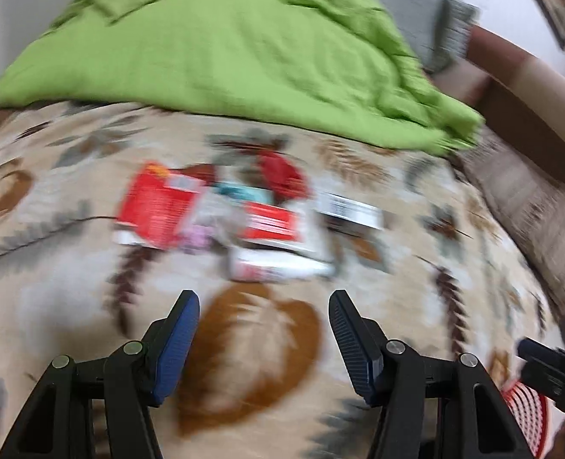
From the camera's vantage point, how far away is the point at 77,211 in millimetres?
225

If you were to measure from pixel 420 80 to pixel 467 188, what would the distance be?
32.6cm

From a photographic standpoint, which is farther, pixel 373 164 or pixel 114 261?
pixel 373 164

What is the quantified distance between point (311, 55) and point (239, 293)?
0.543 meters

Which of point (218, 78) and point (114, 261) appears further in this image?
point (218, 78)

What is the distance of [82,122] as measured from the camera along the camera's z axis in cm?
31.8

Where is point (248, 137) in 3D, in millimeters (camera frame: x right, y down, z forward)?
(-56, -157, 428)

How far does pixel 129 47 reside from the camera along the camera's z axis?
1.126 ft

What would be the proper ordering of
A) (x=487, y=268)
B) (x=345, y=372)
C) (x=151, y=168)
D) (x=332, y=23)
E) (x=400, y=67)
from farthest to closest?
(x=400, y=67)
(x=332, y=23)
(x=487, y=268)
(x=151, y=168)
(x=345, y=372)

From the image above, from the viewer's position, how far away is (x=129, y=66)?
13.94 inches

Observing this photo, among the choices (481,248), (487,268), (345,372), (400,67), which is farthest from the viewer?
(400,67)

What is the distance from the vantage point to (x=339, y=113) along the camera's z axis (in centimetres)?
51.3

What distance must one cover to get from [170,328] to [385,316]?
23.8 centimetres

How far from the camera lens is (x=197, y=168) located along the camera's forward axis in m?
0.279

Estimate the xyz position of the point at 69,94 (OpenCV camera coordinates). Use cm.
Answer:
(-39.6, -25.8, 32.5)

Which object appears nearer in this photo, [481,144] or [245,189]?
[245,189]

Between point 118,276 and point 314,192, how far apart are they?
0.271 metres

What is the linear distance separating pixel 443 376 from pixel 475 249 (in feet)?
1.554

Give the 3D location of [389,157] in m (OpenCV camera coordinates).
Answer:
(0.241, -0.158, 0.539)

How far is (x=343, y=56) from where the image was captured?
53.9cm

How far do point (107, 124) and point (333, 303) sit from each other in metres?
0.436

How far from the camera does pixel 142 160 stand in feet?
0.979

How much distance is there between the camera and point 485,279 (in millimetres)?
352
